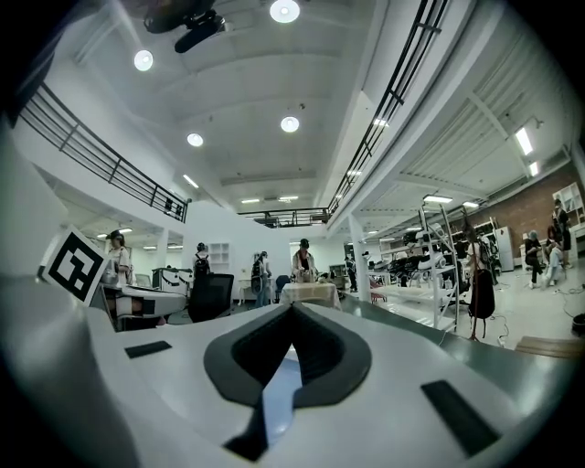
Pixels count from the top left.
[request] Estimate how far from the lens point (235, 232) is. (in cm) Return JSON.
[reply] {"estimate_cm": 421.0}
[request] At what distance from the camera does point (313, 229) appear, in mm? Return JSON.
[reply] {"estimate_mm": 5896}
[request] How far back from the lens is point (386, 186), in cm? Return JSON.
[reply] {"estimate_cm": 226.1}
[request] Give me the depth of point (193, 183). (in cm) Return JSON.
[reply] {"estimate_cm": 556.0}
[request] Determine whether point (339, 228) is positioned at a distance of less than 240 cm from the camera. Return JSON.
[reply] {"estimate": false}
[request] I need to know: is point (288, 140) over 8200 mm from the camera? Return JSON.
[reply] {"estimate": false}
